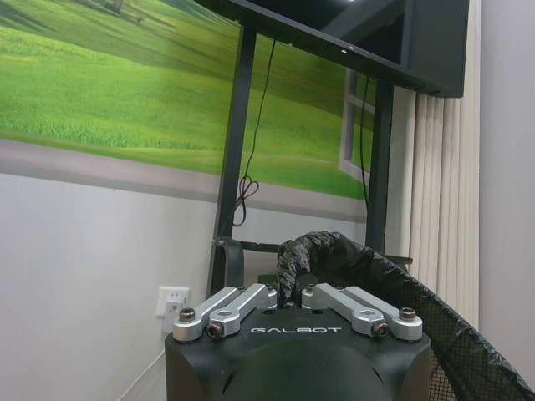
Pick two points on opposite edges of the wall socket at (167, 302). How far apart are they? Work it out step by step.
True size ≈ 8.2 cm
Endpoints: (157, 302), (187, 302)
Apparent size = 187 − 157 = 30 px
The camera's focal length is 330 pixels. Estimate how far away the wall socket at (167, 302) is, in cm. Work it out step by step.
Depth = focal length × true size ÷ apparent size = 330 × 8.2 ÷ 30 = 90.2 cm
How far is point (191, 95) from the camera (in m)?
0.99
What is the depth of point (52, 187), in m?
0.84
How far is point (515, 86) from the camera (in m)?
1.20
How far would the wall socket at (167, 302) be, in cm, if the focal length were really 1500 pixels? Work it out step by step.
Depth = focal length × true size ÷ apparent size = 1500 × 8.2 ÷ 30 = 410.0 cm
